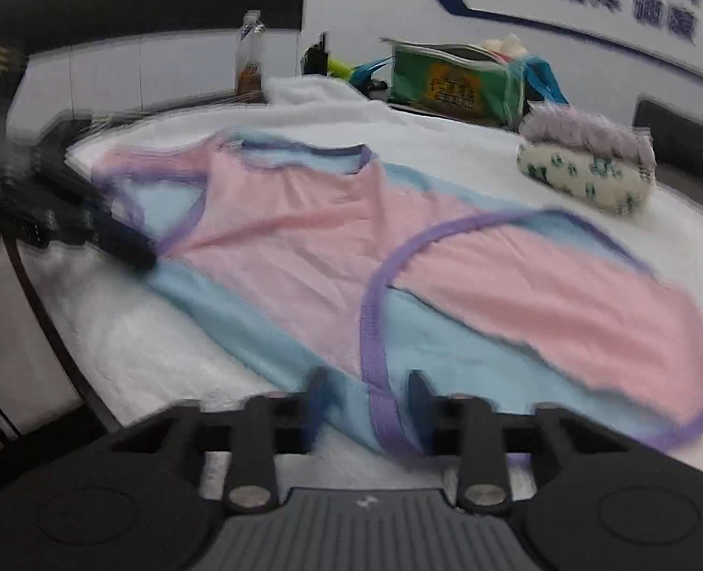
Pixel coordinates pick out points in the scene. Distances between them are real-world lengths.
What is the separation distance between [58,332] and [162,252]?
0.296ft

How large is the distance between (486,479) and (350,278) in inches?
7.09

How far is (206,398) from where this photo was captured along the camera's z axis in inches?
6.39

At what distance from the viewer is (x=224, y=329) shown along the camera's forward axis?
0.195 m

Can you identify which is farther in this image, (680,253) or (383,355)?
(680,253)

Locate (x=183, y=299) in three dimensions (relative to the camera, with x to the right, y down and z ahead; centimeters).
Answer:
(-9.2, 0.8, 20.7)

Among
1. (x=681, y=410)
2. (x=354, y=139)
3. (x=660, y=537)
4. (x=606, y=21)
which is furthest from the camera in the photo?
(x=606, y=21)

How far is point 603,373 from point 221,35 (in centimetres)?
250.2

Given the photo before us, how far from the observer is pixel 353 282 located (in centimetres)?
23.2

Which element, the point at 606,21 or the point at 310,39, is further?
the point at 310,39

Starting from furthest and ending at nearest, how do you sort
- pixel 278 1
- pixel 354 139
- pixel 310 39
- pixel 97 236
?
1. pixel 310 39
2. pixel 278 1
3. pixel 354 139
4. pixel 97 236

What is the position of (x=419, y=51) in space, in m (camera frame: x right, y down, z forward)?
(0.135, -0.480, 0.723)

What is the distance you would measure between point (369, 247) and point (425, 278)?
47 millimetres

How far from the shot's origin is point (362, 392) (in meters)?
0.163

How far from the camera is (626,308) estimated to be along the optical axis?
225 mm

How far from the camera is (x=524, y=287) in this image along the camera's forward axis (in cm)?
23.5

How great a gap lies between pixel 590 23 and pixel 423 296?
8.570 feet

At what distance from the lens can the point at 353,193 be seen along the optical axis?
1.107ft

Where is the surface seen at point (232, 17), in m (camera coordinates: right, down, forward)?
(-0.723, -1.586, 1.944)

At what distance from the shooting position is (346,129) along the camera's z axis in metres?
0.568

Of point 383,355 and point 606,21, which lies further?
point 606,21

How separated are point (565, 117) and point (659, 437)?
375 millimetres

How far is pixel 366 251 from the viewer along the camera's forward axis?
26.1 cm
